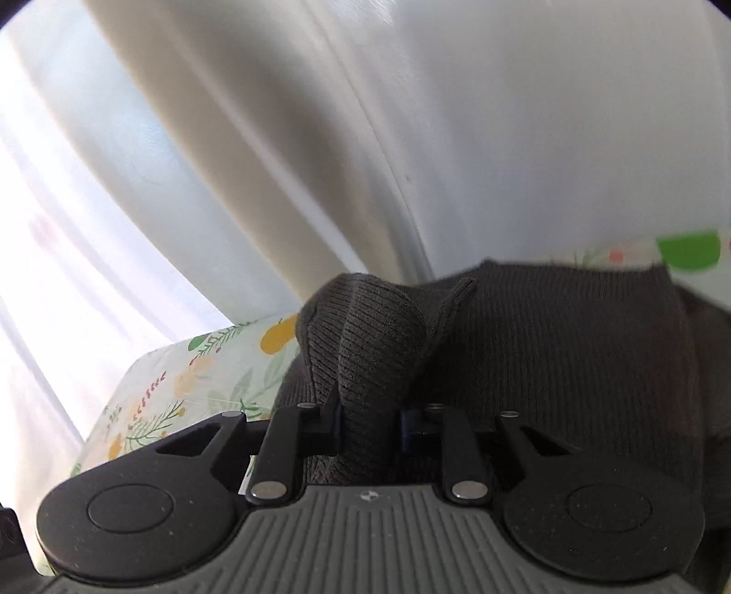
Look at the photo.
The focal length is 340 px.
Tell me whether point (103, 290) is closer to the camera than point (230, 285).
no

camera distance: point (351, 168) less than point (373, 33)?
no

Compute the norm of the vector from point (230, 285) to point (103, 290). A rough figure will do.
37 centimetres

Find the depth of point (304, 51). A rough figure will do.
23 centimetres

